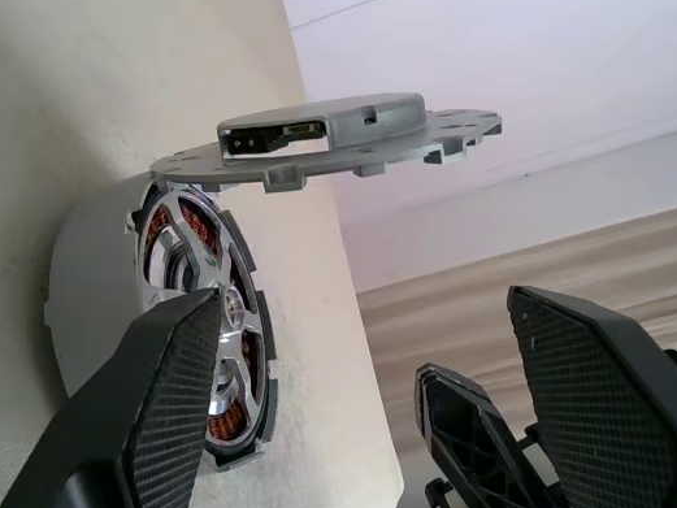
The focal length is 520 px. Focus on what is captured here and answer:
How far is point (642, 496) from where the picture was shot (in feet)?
0.217

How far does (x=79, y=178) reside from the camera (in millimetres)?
157

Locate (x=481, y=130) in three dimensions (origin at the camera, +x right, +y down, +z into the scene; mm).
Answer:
(33, -29, 120)

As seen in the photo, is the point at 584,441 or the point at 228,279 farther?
the point at 228,279

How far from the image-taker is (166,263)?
0.142 m

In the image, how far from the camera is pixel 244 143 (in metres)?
0.119

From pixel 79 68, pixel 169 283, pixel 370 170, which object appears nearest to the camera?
pixel 370 170

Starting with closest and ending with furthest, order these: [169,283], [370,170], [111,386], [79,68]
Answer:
[111,386] < [370,170] < [169,283] < [79,68]

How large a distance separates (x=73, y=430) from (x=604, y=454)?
72 mm

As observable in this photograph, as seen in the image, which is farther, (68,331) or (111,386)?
(68,331)

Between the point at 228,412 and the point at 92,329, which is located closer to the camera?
the point at 92,329

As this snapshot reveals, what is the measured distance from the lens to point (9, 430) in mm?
107

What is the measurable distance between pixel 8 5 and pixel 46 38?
15 millimetres

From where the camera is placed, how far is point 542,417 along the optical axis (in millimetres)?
97

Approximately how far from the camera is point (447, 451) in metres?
0.196

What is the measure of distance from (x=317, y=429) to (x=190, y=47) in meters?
0.264

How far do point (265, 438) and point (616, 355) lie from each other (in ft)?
0.416

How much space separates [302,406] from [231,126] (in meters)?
0.250

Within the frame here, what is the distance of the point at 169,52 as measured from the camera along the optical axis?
0.263 meters

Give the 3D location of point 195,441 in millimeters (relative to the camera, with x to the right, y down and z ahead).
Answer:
(-25, 33, 87)

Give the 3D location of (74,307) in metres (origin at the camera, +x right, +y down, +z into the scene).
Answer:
(-0.063, 0.013, 0.118)

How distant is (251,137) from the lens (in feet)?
0.387

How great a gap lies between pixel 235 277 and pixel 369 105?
9.5 centimetres
